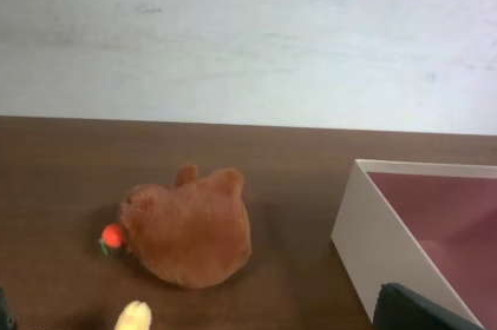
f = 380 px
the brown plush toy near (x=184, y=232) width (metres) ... 0.110
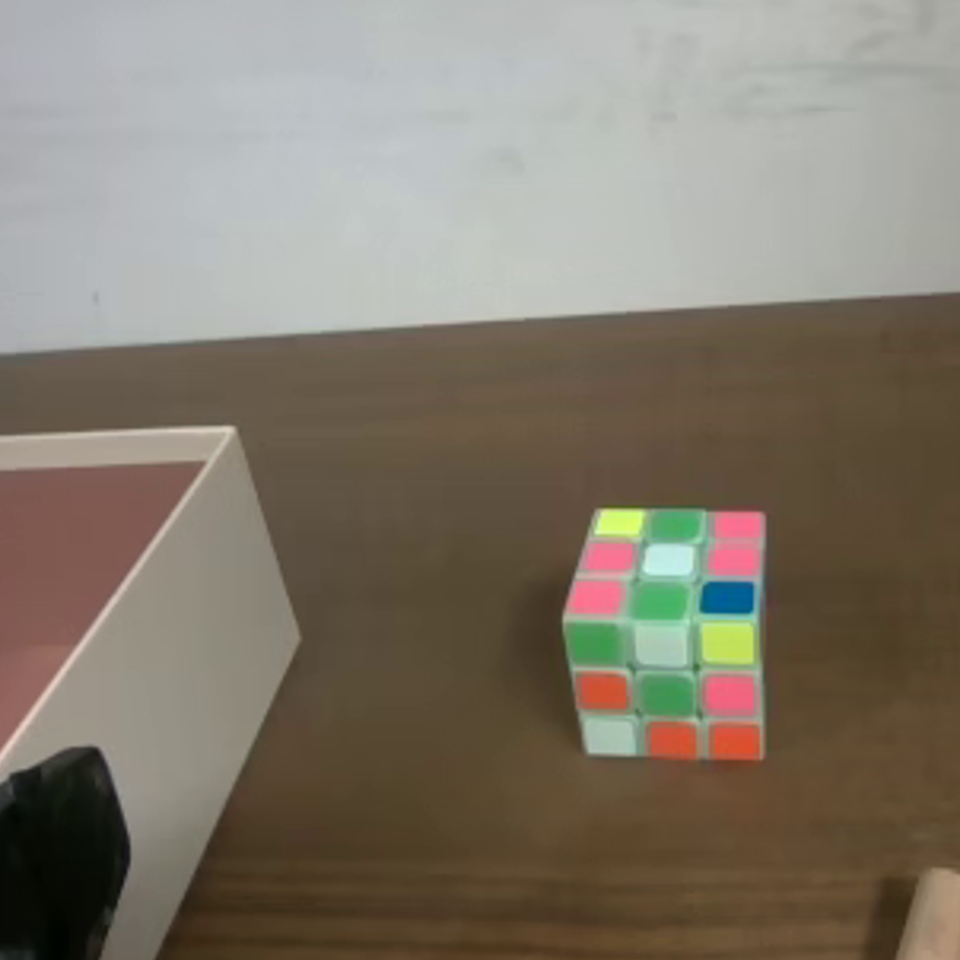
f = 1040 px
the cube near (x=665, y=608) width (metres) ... 0.056
